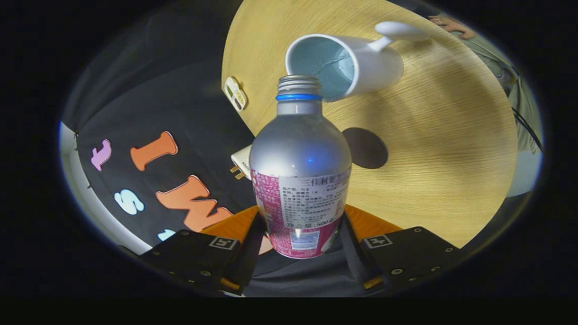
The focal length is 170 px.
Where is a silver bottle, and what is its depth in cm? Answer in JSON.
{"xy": [299, 162], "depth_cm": 8.1}
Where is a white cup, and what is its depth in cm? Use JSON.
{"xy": [344, 63], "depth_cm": 15.0}
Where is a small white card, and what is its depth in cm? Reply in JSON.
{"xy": [235, 93], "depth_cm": 46.3}
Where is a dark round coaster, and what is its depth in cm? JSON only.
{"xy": [367, 148], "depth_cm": 23.6}
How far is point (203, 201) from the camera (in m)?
0.622
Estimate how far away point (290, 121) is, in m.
0.089
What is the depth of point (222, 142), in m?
0.668
